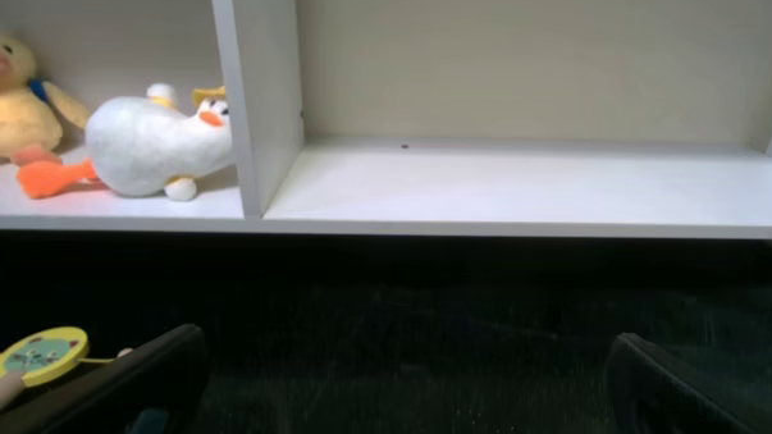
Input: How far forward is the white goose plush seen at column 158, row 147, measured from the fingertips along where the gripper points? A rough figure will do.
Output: 228 mm
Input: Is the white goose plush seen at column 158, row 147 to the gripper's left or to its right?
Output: left
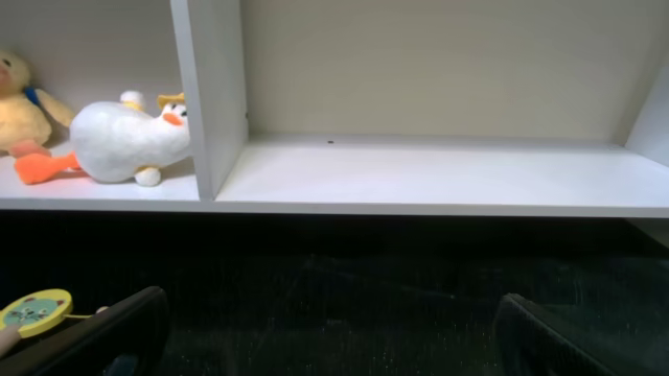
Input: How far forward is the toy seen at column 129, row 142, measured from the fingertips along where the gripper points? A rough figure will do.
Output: 228 mm
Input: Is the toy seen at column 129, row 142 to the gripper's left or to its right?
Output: left
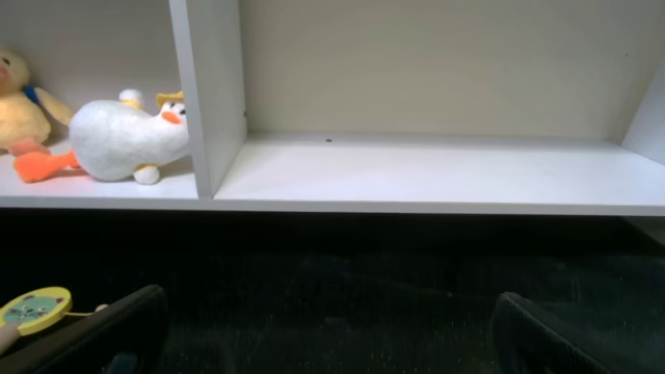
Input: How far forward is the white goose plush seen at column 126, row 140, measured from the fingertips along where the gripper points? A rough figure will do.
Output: 228 mm
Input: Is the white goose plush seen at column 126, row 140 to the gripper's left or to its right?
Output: left
